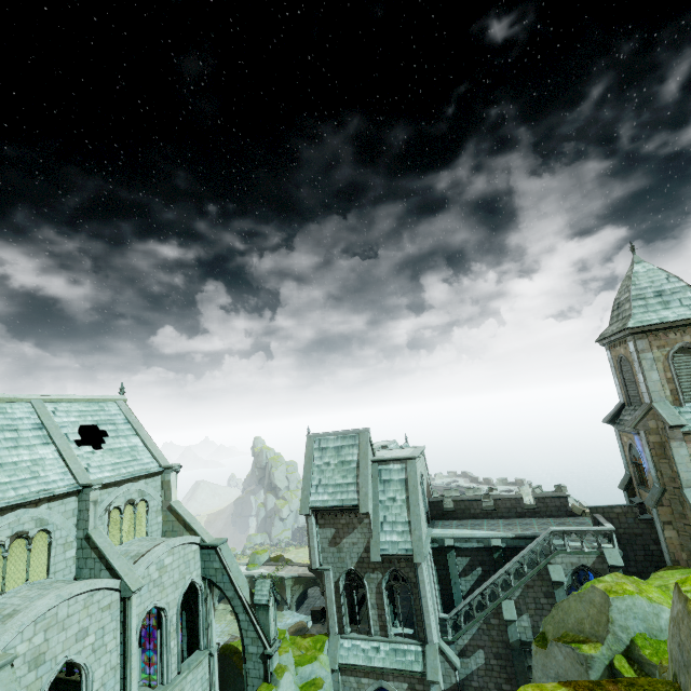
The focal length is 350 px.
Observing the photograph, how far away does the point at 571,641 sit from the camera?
11867 mm

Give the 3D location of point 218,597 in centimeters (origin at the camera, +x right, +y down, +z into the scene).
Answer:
(-2071, 4116, 5641)

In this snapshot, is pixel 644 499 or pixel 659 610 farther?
pixel 644 499

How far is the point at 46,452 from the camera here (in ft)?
67.1

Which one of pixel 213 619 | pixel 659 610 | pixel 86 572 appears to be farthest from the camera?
pixel 213 619

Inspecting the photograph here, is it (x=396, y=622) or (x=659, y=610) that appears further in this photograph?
(x=396, y=622)

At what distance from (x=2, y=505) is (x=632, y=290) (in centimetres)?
3844

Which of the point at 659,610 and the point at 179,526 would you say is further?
the point at 179,526

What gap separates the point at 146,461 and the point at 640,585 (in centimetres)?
2790

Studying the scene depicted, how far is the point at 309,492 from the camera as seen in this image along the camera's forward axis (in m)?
26.9

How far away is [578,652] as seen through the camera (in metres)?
11.3

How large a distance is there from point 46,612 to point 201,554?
9.20 meters

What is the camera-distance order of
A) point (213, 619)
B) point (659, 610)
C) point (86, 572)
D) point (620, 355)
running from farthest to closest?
point (620, 355) → point (213, 619) → point (86, 572) → point (659, 610)

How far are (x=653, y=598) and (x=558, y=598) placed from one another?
12.3 metres

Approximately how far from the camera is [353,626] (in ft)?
88.3

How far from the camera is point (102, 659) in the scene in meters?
16.6

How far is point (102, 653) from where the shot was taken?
16672mm

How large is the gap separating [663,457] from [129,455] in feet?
115

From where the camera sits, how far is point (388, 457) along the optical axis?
1088 inches

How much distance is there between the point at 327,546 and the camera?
1024 inches

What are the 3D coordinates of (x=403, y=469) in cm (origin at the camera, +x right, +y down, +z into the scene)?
(451, 965, 2697)

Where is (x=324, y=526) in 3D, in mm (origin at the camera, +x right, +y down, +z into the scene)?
(-1603, 13773, 26312)

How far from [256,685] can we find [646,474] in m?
27.7
